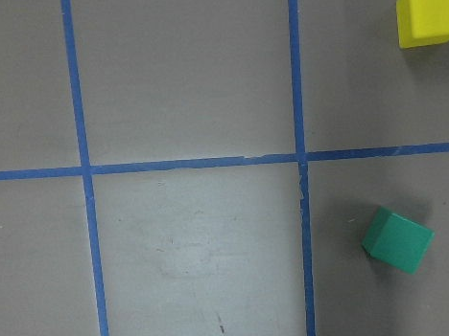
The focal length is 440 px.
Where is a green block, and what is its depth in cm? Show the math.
Position in the image: (395, 240)
Endpoints: (370, 228), (424, 254)
Apparent span = √((424 − 370)² + (254 − 228)²) = 60 px
True span ≈ 6.1 cm
Depth = focal length × true span ÷ apparent span = 440 × 6.1 ÷ 60 = 44.7 cm
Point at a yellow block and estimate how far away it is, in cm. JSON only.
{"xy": [429, 7], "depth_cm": 41.6}
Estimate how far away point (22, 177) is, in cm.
50.0
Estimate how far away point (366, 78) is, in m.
0.47
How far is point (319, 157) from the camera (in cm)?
48.8
